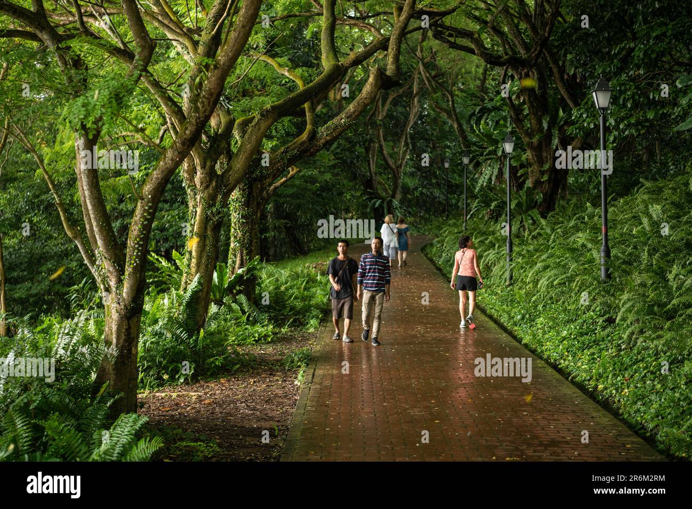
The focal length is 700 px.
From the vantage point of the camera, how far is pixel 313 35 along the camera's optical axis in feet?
92.5

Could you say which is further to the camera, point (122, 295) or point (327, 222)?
point (327, 222)

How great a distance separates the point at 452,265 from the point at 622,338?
13.4 m

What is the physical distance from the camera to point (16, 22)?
386 inches

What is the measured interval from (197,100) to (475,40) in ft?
44.3

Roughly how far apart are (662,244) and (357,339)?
5476mm

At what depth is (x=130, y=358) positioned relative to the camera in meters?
7.71

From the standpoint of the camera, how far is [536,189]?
2039 centimetres

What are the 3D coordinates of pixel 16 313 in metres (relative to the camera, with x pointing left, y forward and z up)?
(12.06, 25.52, -2.17)

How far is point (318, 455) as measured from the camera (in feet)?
21.7

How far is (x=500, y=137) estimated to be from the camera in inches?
995

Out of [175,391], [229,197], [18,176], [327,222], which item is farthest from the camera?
[327,222]

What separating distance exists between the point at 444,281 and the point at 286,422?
13.6m

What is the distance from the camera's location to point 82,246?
799cm

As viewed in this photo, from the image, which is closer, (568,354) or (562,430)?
(562,430)

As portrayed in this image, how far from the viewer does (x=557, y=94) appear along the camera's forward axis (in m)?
20.9

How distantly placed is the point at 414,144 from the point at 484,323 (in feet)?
92.4

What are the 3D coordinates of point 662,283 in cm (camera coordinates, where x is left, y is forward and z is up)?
(-462, 1016, -42)

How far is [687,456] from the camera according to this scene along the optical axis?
636 centimetres

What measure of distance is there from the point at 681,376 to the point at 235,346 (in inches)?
280

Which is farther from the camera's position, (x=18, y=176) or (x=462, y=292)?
(x=18, y=176)

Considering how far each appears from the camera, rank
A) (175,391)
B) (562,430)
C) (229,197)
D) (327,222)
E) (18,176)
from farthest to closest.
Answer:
(327,222), (18,176), (229,197), (175,391), (562,430)

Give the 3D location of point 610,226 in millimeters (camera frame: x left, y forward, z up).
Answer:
(-5624, 14844, 595)
